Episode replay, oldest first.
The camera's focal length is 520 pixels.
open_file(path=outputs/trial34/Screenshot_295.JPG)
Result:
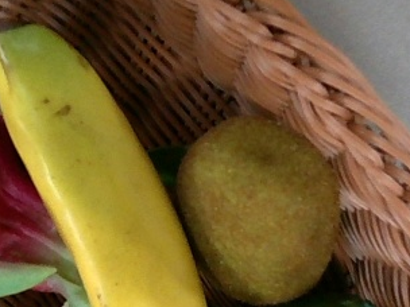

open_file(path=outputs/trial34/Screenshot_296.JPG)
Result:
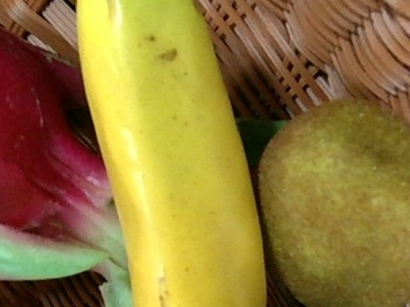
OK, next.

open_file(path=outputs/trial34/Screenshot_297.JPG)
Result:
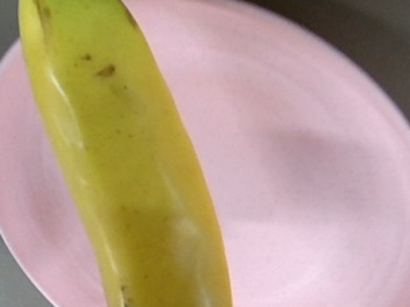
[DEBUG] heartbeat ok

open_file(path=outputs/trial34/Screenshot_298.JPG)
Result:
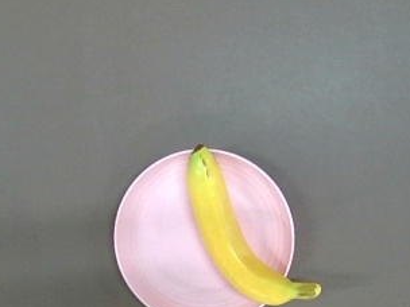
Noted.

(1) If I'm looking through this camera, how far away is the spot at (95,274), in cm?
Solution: 59.8 centimetres
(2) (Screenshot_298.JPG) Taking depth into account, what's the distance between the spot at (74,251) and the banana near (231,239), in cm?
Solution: 18.7 centimetres
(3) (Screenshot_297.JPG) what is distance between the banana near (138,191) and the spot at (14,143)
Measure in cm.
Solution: 11.7 centimetres
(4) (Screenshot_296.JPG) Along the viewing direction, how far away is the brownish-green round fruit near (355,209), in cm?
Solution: 12.8 centimetres
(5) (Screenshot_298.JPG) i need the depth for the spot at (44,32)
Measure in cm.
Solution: 59.1 centimetres
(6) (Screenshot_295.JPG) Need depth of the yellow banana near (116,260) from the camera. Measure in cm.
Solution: 15.5 centimetres
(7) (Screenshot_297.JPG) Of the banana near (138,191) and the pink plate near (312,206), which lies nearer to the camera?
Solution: the banana
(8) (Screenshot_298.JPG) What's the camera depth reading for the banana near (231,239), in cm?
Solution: 54.4 centimetres
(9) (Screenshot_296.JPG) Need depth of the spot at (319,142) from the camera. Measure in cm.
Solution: 13.3 centimetres
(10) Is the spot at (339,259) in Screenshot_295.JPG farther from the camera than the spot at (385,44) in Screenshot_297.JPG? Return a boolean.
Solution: true
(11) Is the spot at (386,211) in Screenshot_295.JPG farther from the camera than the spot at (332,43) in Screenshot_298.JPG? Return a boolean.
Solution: false
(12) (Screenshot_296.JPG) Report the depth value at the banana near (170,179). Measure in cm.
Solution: 12.9 centimetres
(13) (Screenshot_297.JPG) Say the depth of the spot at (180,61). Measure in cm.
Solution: 19.5 centimetres
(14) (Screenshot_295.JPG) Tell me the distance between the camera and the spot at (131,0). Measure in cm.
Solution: 21.4 centimetres
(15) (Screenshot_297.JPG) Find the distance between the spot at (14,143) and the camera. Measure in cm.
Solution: 23.0 centimetres
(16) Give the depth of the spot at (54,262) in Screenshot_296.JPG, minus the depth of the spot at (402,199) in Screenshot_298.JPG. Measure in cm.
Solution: -43.1 centimetres
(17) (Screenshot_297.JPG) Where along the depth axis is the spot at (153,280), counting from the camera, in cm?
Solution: 13.7 centimetres
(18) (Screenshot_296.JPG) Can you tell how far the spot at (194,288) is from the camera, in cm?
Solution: 12.9 centimetres
